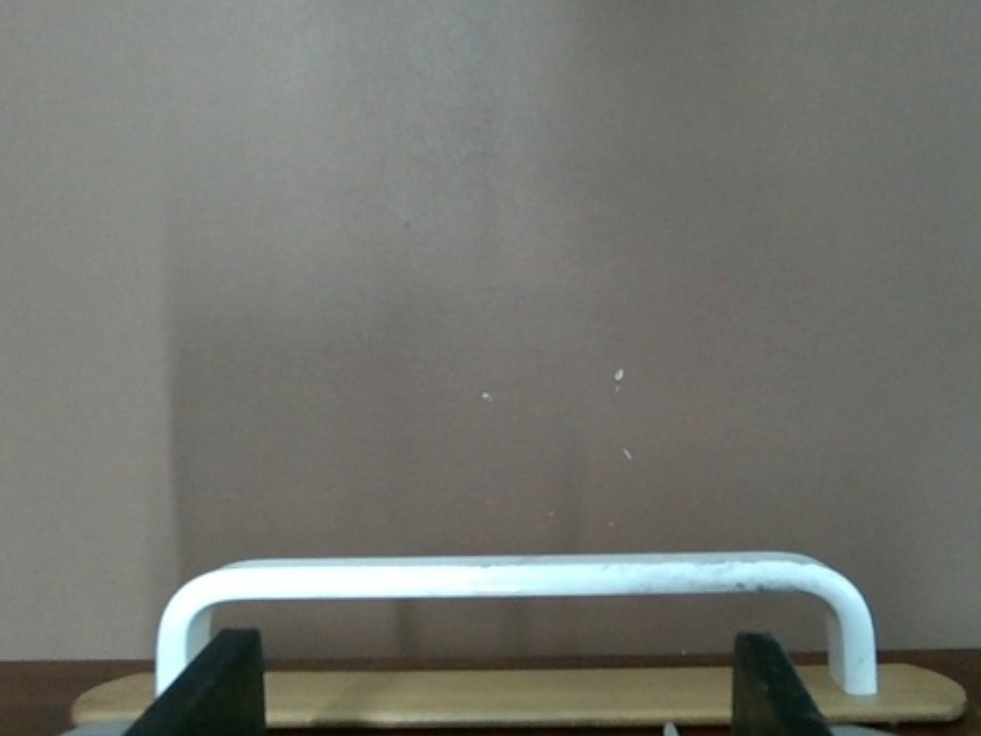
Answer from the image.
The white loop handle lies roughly 3.0 inches from the fingertips.
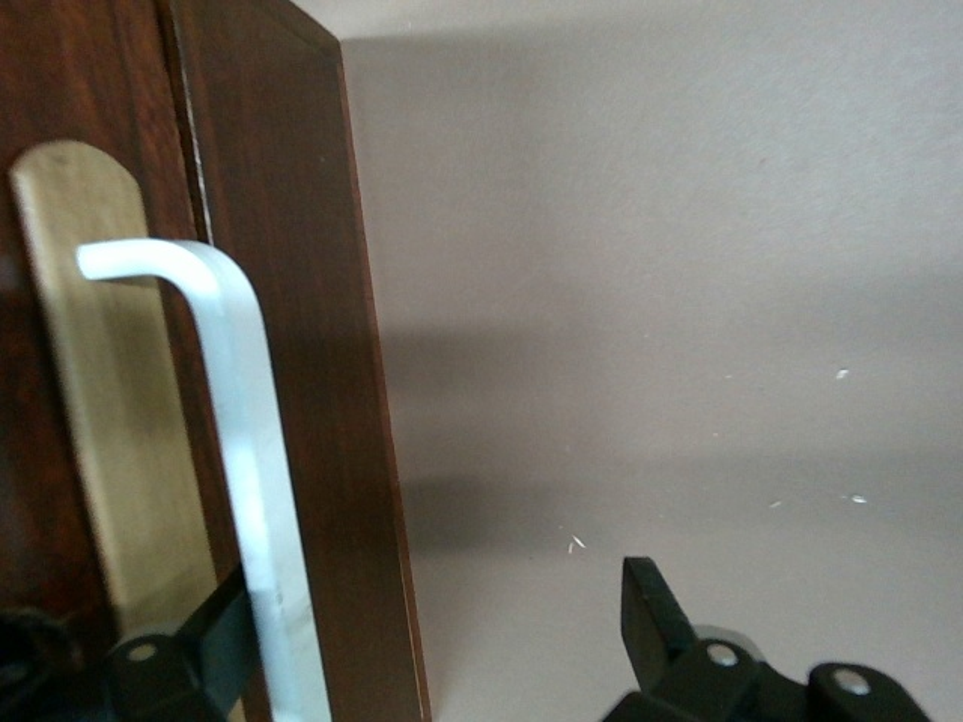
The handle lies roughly 4.0 inches from the fingertips.
